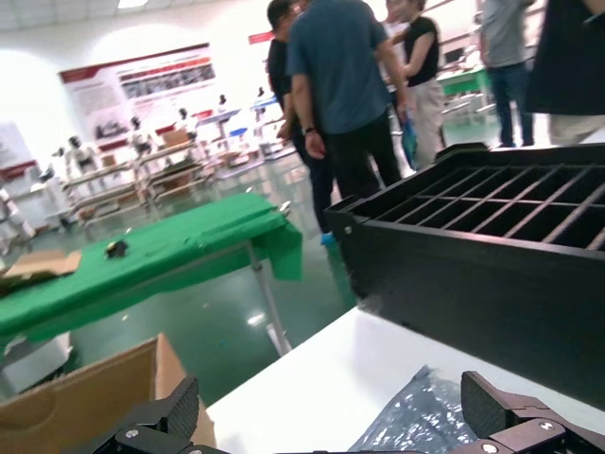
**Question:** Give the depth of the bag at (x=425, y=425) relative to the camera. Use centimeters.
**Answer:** It's 36.0 cm away.

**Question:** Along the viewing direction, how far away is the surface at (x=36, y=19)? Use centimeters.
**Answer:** Roughly 538.2 cm from the viewpoint.

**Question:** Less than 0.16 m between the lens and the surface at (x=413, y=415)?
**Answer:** nope

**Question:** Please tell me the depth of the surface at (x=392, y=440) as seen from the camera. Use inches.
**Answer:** 14.0 in.

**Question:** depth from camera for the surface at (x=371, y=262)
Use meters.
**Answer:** About 0.497 m from the camera.

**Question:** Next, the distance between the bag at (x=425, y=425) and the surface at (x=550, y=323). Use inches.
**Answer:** That's roughly 5.9 in.

